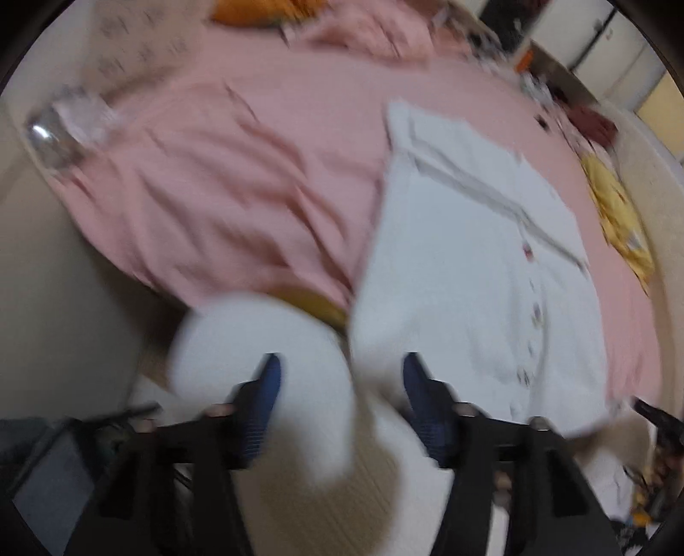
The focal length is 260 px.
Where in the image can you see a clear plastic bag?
[64,132]

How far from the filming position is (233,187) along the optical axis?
0.770 feet

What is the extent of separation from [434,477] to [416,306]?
6.63 inches

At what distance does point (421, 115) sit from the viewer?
38.1 centimetres

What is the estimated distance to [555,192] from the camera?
0.438 m

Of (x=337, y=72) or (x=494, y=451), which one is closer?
(x=494, y=451)

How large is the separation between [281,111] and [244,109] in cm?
5.7

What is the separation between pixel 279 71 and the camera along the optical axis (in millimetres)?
377

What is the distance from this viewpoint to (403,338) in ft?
0.752

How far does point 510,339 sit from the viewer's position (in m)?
0.256

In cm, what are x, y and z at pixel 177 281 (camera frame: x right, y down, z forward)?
(-15.5, -0.9, 21.5)

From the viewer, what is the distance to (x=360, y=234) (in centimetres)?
25.4

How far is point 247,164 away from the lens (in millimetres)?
246

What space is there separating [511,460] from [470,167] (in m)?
0.420

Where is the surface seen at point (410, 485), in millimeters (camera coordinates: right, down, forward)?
(62, 173, 183)

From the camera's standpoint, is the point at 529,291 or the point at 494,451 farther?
the point at 529,291

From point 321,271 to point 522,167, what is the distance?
521mm
